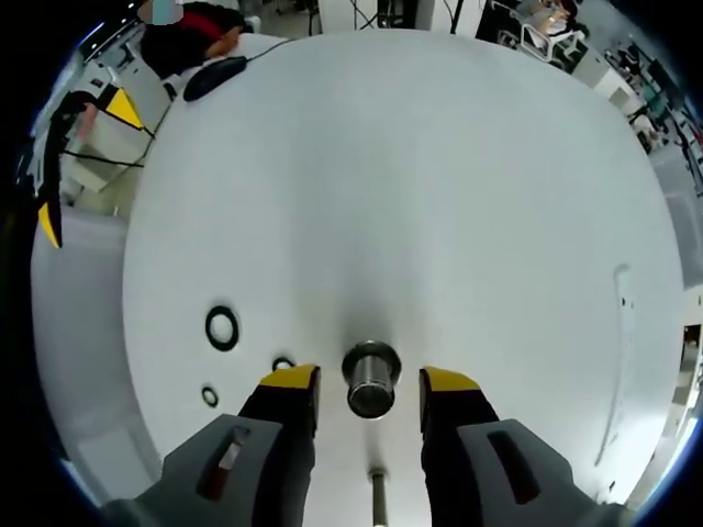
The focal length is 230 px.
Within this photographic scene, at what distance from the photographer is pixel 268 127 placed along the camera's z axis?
0.609 ft

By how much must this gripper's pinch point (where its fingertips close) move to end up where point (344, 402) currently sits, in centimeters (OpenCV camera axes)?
(-1.5, 3.0, 1.6)

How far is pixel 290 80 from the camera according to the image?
201 mm

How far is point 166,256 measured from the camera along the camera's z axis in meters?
0.167

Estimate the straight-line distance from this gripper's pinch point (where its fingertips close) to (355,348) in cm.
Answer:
2.5

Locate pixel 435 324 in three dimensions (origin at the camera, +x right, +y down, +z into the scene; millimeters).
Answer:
(51, 37, 148)

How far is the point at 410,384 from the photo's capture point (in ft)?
0.464

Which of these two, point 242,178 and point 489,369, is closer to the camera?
point 489,369

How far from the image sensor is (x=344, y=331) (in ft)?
0.493

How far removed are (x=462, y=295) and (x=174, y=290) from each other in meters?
0.240

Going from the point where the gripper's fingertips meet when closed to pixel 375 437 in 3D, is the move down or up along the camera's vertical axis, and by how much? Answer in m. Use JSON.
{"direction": "down", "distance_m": 0.059}

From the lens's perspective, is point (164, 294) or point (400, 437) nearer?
point (400, 437)

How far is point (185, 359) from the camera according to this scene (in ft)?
0.491

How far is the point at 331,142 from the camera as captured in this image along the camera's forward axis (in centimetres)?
17.7

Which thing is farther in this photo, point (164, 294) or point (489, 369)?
point (164, 294)

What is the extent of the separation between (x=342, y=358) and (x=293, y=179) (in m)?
0.140

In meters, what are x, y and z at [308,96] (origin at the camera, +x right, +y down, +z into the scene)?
(-0.055, -0.182, 0.192)

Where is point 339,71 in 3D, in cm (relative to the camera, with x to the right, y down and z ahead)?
(-2.4, -22.9, 19.9)

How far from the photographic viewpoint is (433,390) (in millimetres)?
81

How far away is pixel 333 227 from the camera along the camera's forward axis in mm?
163

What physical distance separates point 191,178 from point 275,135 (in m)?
0.100

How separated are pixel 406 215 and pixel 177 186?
236mm

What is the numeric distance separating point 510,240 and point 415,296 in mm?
91

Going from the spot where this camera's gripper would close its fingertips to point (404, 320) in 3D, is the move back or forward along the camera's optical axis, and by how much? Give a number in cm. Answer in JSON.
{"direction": "forward", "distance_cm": 2.4}

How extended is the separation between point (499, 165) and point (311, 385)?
219mm
